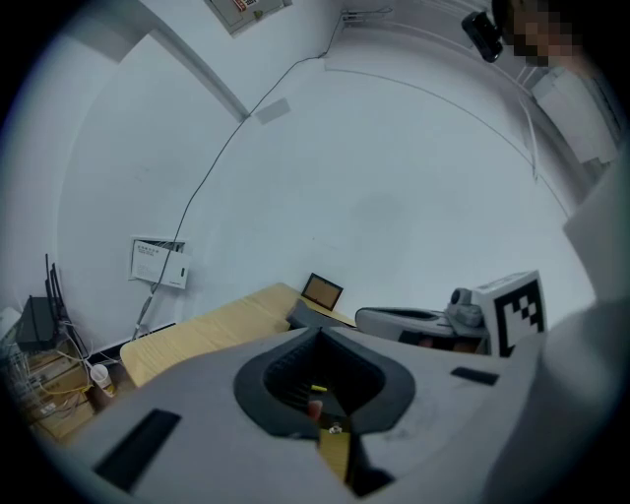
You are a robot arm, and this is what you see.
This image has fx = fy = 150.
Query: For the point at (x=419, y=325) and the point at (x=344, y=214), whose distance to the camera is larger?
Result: point at (x=344, y=214)
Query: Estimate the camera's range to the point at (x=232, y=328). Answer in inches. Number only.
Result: 11.2
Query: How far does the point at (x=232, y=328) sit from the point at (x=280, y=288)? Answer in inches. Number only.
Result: 12.3
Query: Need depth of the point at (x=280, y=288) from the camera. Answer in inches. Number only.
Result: 23.5
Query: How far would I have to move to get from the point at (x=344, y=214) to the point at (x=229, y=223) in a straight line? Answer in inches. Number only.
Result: 23.3
